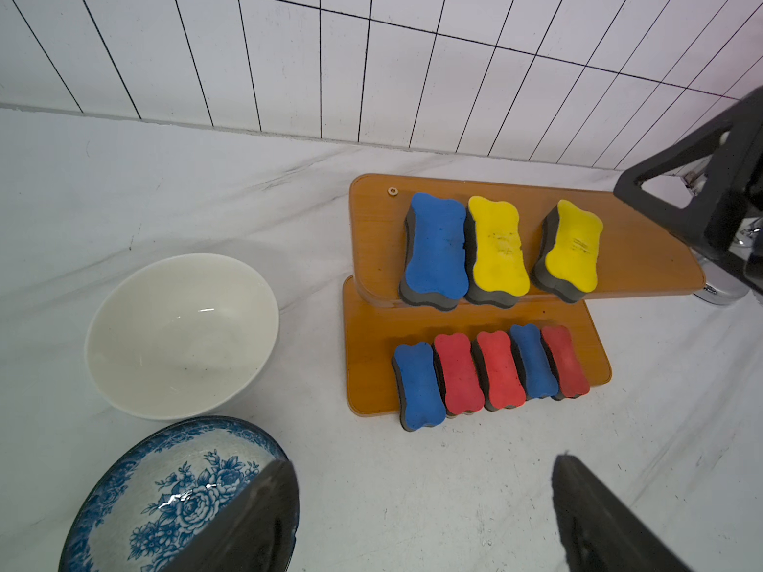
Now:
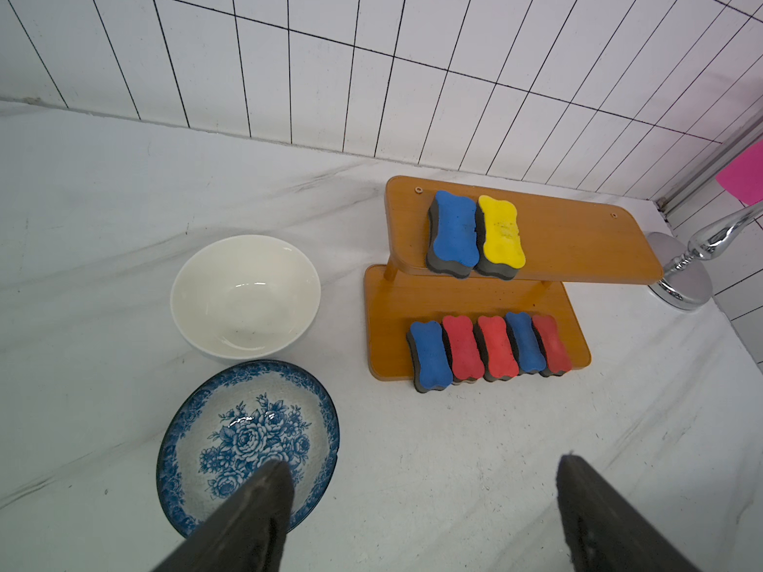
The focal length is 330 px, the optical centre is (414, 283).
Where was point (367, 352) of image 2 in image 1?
[345, 383]
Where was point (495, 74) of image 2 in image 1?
[494, 35]
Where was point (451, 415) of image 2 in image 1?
[446, 454]
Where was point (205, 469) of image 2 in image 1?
[138, 553]
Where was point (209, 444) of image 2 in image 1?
[144, 520]
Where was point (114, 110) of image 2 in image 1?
[50, 104]
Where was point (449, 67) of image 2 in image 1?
[437, 29]
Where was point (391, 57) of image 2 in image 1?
[367, 20]
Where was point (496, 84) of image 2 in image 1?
[495, 48]
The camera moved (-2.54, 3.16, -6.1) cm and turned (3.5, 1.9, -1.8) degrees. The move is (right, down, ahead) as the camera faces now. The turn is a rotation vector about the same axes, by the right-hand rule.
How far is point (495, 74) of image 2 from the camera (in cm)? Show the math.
Match in image 1: (494, 35)
Lens distortion: small, but non-square pixels can throw off triangulation
Depth ≈ 47.6 cm
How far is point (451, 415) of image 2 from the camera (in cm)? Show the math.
Match in image 1: (446, 454)
Lens distortion: small, but non-square pixels can throw off triangulation
Depth ≈ 35.0 cm
